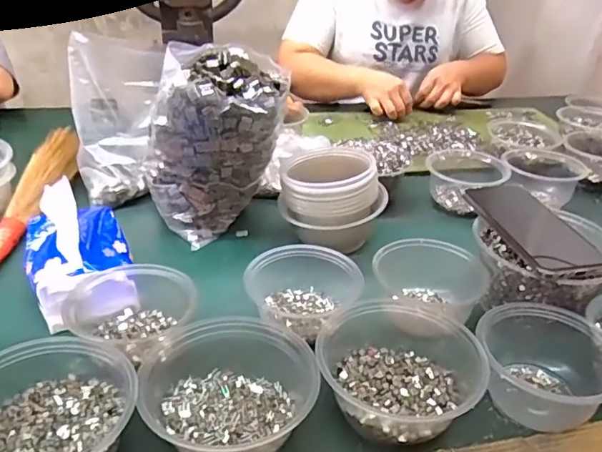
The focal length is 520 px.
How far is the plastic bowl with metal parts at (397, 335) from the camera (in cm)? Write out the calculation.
Edges: (320, 370), (489, 370)
Actual size ≈ 14.7 cm
Size in the image = 489 - 320 = 169 px
Distance = focal length * actual size / size in the image = 520 * 14.7 / 169 = 45.2 cm
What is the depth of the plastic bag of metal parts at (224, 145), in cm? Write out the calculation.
Edges: (242, 47), (192, 250)
Actual size ≈ 26.5 cm
Size in the image = sqrt((242 - 192)^2 + (250 - 47)^2) = 209 px
Distance = focal length * actual size / size in the image = 520 * 26.5 / 209 = 65.9 cm
